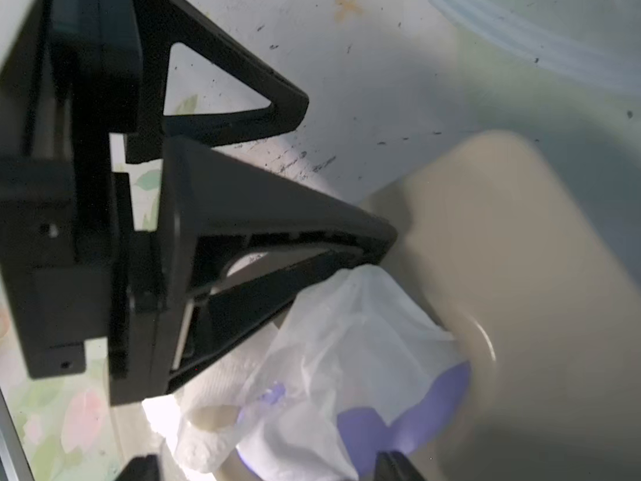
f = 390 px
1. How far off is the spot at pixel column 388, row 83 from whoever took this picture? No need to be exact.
10 inches
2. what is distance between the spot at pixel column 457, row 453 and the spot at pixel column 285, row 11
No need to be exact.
11 inches
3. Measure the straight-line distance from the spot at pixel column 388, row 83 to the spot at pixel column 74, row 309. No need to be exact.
9 inches
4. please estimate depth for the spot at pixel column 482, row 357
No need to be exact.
5 inches
